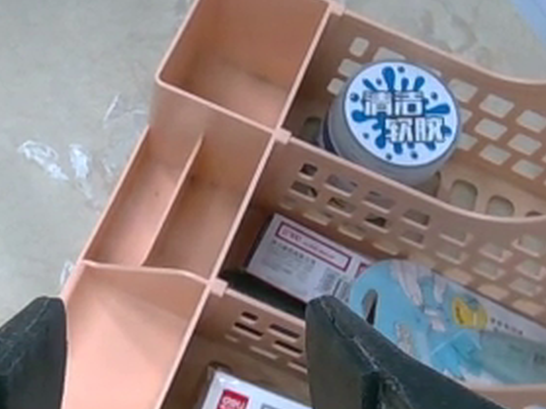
Where along the depth axis is the surface at [425, 259], counting from the camera?
[1] 42 cm
[2] 69 cm
Answer: 1
From where the camera stands, is the surface at [316, 216] or the surface at [59, 359] closer?
[1] the surface at [316, 216]
[2] the surface at [59, 359]
Answer: 2
Depth check: is the surface at [378, 108] in front of the surface at [480, 408] from the camera's point of view?
[1] Yes
[2] No
Answer: 2
how far away is the surface at [81, 75] from the camera in this shot
[1] 20 cm
[2] 45 cm
[3] 14 cm
[4] 30 cm
Answer: 2
What's the camera depth reading for the surface at [406, 345]?
[1] 39 cm
[2] 83 cm
Answer: 1
how far is it the surface at [480, 408] to the surface at [316, 216]
[1] 85 cm
[2] 33 cm
[3] 53 cm
[4] 20 cm
Answer: 2
